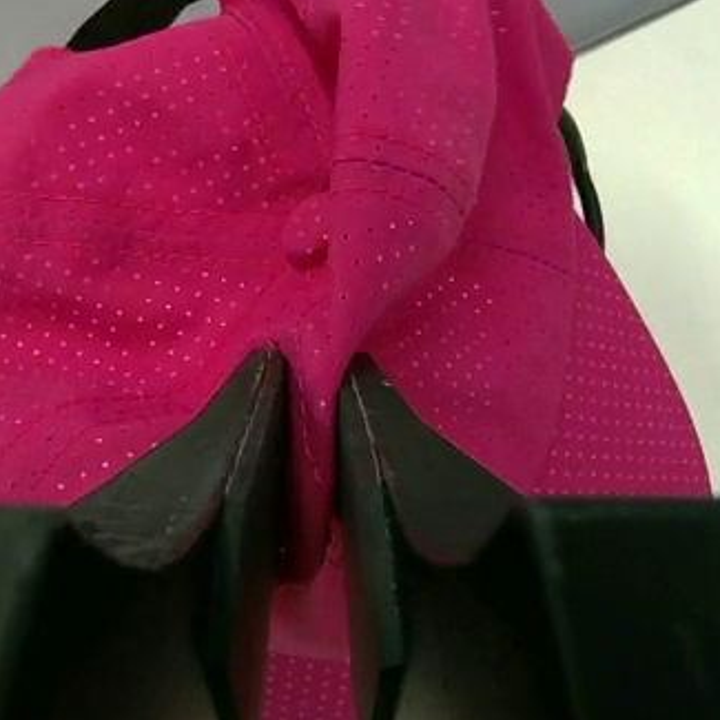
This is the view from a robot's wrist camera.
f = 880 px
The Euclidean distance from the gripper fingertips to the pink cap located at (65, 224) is five centimetres.
